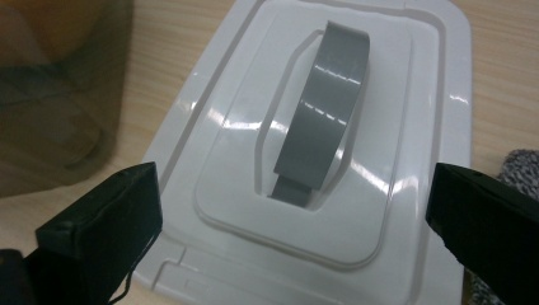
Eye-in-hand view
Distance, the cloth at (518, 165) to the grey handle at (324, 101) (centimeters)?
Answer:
9.6 cm
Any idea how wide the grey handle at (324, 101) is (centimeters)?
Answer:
2.4 cm
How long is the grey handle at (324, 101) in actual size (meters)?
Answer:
0.099 m
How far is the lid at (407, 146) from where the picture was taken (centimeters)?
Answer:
16.2 cm
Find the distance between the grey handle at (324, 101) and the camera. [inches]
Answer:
5.0 in
